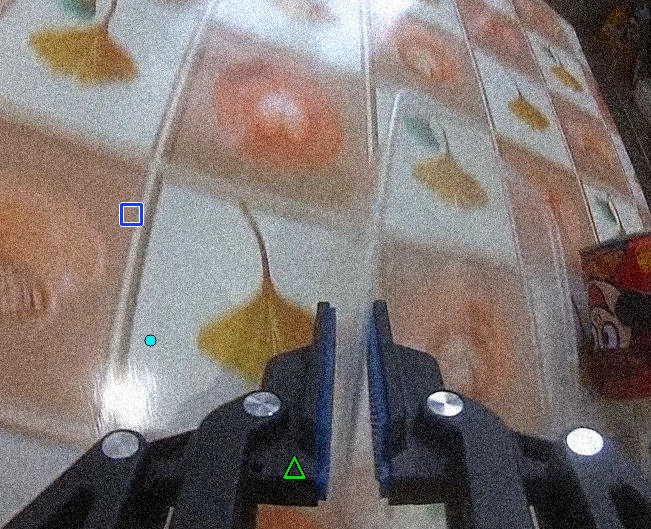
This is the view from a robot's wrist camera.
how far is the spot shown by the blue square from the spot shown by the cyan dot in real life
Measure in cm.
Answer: 4.7
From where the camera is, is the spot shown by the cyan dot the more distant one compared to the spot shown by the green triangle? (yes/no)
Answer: yes
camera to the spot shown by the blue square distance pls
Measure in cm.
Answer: 15.6
